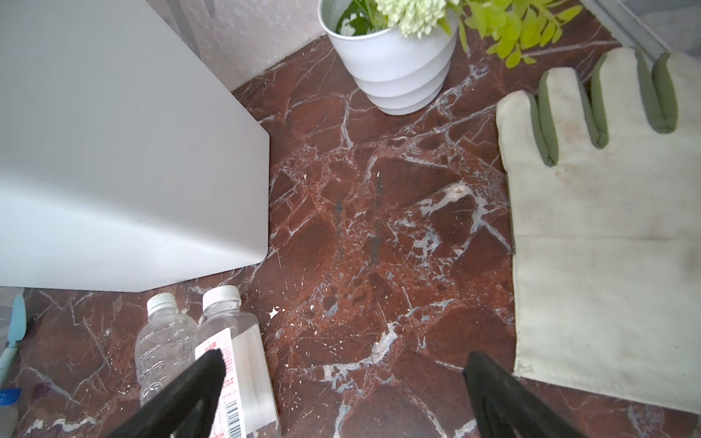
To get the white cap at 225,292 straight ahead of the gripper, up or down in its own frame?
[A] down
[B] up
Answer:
[A]
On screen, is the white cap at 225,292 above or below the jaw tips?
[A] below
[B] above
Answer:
[B]
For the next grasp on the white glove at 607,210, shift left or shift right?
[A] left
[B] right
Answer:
[B]
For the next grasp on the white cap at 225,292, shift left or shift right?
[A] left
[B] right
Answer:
[A]
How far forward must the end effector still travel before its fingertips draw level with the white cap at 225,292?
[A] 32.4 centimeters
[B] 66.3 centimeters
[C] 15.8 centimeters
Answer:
[C]
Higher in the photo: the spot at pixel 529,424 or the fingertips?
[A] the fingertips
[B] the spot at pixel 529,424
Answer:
[A]
